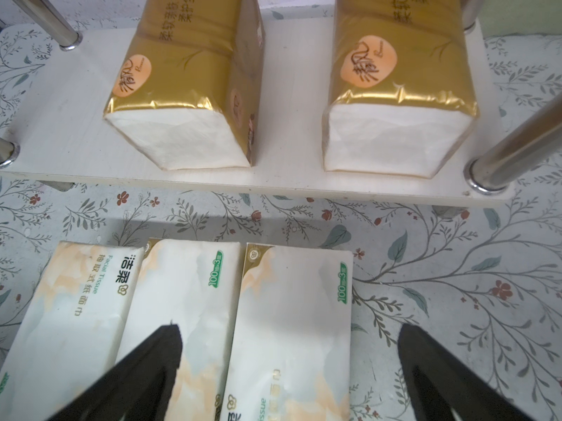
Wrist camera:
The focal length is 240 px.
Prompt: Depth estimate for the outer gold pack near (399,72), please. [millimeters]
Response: 121 mm

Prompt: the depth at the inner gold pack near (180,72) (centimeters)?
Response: 15.1 cm

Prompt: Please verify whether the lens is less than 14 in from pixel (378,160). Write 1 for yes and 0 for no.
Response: 1

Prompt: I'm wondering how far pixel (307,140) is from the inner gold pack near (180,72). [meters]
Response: 0.109 m

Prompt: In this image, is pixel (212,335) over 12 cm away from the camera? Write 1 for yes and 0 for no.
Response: 1

